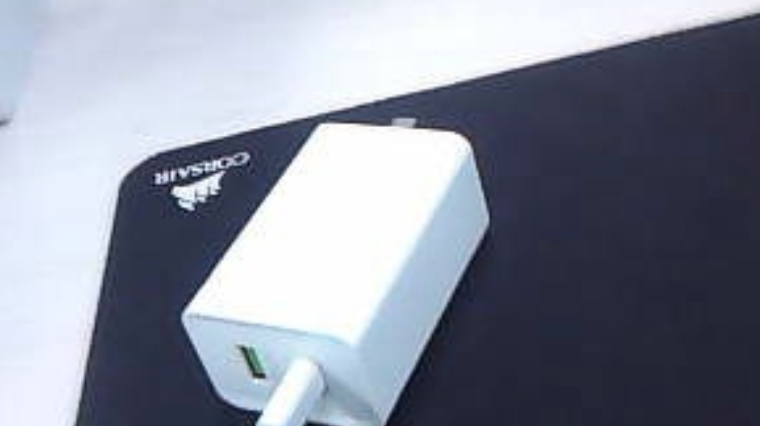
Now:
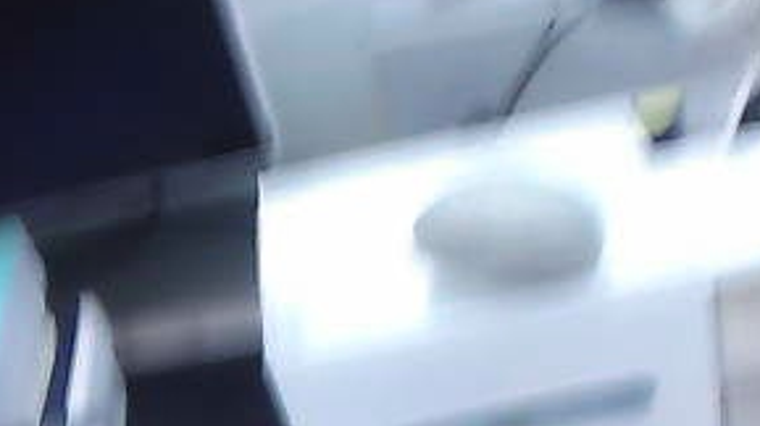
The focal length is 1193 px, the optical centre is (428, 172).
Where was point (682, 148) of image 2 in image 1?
out of view
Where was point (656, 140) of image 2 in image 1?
out of view
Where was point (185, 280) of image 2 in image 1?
out of view
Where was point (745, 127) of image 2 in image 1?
out of view
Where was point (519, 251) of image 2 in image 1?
out of view
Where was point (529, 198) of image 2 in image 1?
out of view
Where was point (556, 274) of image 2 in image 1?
out of view
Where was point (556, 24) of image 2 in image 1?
out of view
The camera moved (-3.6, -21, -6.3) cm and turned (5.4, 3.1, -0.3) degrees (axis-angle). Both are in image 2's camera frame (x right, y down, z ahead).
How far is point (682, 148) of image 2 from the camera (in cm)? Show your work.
Match in image 1: out of view, so can't triangulate
Depth ~ 53.2 cm
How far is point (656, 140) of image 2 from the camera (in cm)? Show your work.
Match in image 1: out of view, so can't triangulate
Depth ~ 54.4 cm
